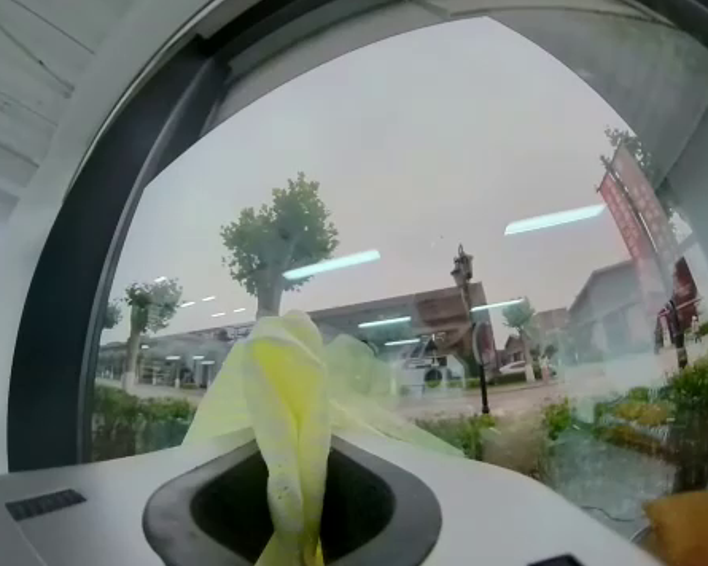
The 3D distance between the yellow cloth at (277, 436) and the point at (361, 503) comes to 0.050 metres.
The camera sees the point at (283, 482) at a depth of 0.077 metres.
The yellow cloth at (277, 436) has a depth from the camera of 0.079 metres.
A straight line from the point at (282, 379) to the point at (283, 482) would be 0.047 metres long.
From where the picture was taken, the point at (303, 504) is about 0.078 metres away.
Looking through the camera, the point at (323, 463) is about 0.082 metres away.
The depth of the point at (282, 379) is 0.082 metres.
